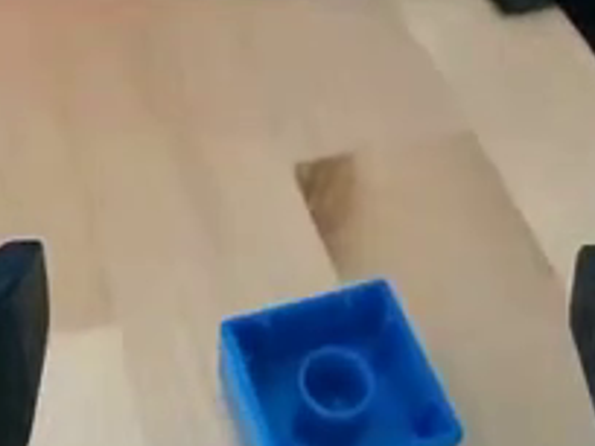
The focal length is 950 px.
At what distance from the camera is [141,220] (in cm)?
20.6

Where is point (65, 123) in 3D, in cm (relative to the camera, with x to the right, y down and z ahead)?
(-5.6, -2.4, 22.1)

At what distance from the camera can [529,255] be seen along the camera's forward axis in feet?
0.700

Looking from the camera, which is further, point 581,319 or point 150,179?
point 150,179

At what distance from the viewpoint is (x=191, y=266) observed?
201 mm

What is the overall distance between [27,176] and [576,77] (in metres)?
0.142

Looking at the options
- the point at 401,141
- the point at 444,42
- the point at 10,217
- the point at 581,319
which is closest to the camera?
the point at 581,319

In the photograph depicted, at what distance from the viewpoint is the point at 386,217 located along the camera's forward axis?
0.215 meters

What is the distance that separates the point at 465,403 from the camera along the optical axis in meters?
0.190

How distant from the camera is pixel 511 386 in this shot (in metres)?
0.193

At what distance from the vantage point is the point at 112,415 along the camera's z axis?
179 millimetres

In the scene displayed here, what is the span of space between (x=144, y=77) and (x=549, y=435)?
12.3 centimetres

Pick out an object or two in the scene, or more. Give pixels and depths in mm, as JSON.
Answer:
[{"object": "small blue block", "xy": [339, 397], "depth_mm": 170}]

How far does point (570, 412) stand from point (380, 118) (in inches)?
3.21

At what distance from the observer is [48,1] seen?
9.68 inches

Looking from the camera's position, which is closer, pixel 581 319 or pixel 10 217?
pixel 581 319

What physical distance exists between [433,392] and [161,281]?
0.064 m

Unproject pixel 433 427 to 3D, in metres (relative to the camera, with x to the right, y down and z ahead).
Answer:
(0.022, 0.034, 0.164)
